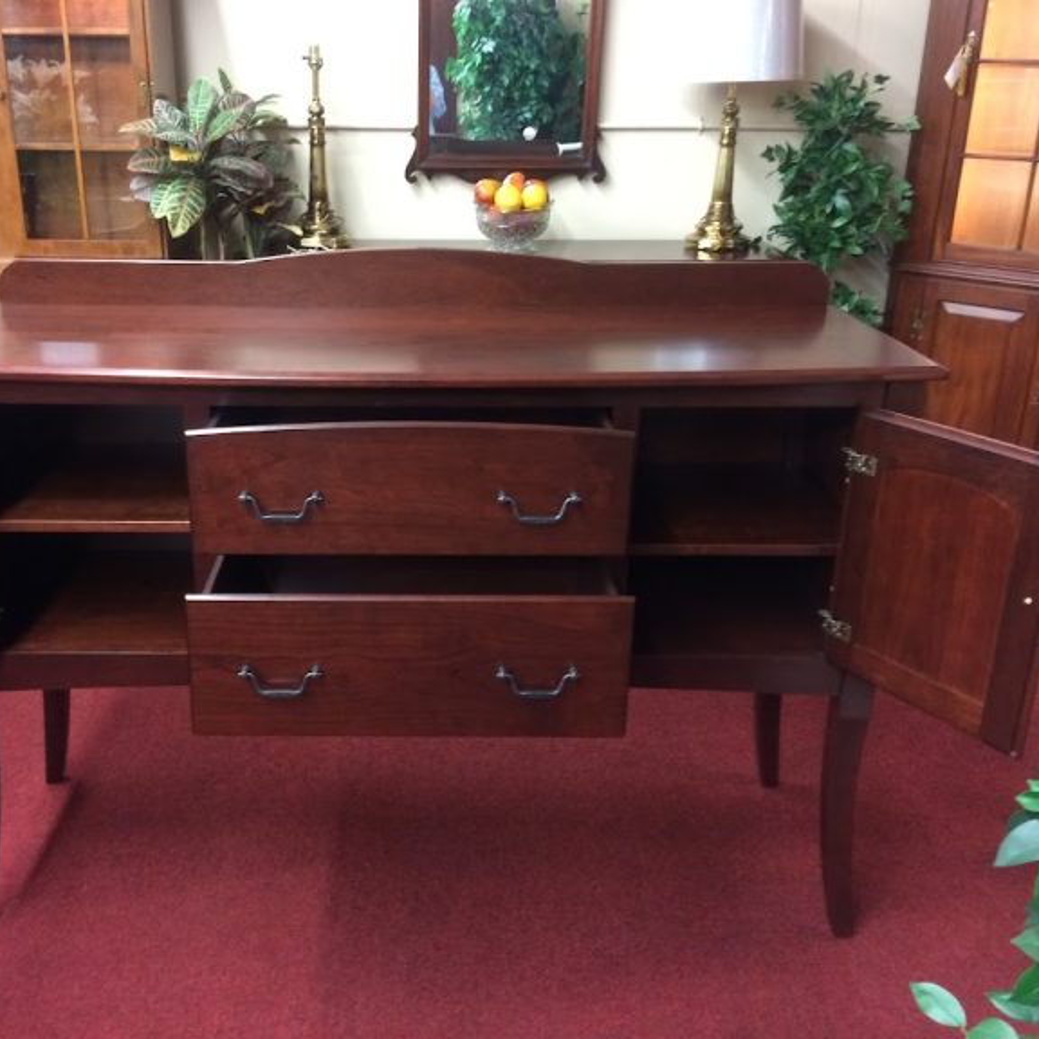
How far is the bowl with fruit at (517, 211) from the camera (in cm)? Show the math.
Edges: (474, 209), (551, 209)
Actual span ≈ 17.7 cm
Span in pixels = 551 − 474 = 77 px
Focal length ≈ 1110 px
Depth = focal length × actual span / span in pixels = 1110 × 17.7 / 77 = 255.2 cm
